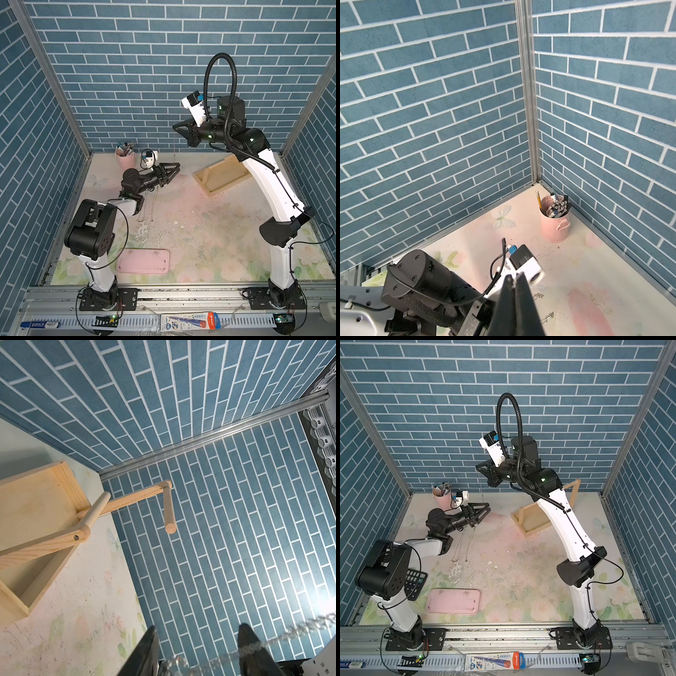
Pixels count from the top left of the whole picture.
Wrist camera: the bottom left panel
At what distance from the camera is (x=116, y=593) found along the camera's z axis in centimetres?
57.6

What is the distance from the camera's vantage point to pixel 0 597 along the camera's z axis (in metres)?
0.258

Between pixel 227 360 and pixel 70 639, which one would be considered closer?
pixel 70 639

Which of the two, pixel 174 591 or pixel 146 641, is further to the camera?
pixel 174 591

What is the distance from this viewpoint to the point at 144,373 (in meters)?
0.422

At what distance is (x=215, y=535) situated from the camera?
717 millimetres

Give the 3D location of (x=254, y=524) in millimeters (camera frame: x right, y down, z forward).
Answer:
(343, 64, 690)

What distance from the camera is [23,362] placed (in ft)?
1.171

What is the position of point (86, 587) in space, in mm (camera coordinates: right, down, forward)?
(-182, 171, 460)

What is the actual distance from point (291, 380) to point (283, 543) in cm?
52.1

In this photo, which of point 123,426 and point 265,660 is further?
point 123,426

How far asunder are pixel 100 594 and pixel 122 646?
0.486 ft

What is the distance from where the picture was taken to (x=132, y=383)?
43.9cm

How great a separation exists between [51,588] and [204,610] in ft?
1.782

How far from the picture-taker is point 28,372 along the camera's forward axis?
0.373m

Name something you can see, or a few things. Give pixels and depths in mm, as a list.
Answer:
- pale wooden jewelry display stand (8,514): 344 mm

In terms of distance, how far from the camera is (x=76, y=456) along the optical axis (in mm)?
644

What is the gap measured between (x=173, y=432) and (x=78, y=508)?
14.66 inches
